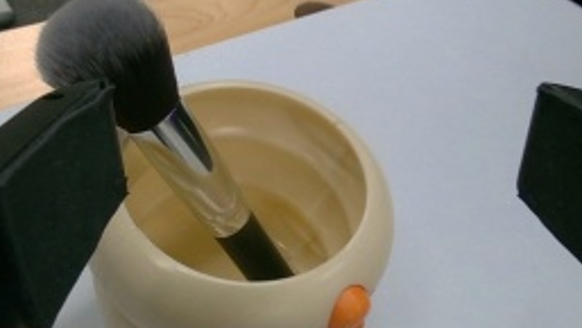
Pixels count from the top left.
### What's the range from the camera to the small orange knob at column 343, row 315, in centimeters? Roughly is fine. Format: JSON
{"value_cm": 14}

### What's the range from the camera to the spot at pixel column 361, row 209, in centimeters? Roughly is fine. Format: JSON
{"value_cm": 16}

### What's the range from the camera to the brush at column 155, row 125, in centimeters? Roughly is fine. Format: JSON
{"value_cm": 14}

